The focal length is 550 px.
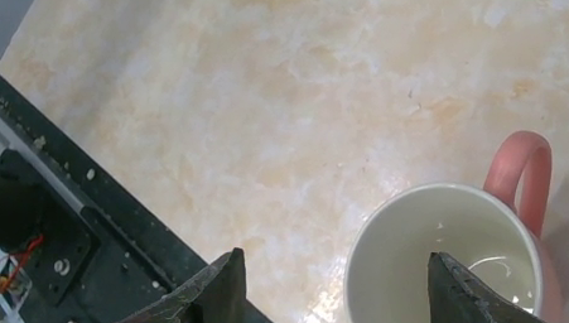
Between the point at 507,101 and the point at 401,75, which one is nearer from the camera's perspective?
the point at 507,101

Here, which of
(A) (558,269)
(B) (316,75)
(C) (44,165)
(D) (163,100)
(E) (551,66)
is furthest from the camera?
(C) (44,165)

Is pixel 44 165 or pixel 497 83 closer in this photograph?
pixel 497 83

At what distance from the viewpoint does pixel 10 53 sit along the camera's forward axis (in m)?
0.68

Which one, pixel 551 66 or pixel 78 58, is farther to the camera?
pixel 78 58

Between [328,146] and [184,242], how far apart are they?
0.14 m

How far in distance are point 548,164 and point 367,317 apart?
0.11 m

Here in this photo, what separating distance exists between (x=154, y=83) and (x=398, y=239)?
0.34 m

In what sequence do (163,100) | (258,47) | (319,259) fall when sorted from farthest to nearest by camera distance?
(163,100) > (258,47) > (319,259)

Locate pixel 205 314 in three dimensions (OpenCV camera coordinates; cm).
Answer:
(-1.5, 2.9, 10.5)

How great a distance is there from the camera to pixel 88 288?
18.66 inches

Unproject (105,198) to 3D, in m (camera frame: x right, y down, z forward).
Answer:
(-0.161, 0.034, 0.517)

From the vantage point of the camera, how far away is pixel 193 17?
1.671 feet

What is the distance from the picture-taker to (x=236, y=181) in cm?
42.2

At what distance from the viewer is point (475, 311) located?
3.75 inches

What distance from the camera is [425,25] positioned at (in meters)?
0.36

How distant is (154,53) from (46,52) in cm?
18.3

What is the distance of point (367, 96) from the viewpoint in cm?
37.5

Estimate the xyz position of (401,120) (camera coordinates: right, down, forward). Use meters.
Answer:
(0.077, -0.027, 0.353)

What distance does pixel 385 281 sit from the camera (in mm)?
236

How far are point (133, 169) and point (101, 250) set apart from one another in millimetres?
74

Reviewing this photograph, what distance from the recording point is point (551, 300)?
206 millimetres

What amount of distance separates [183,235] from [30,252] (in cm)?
17.2
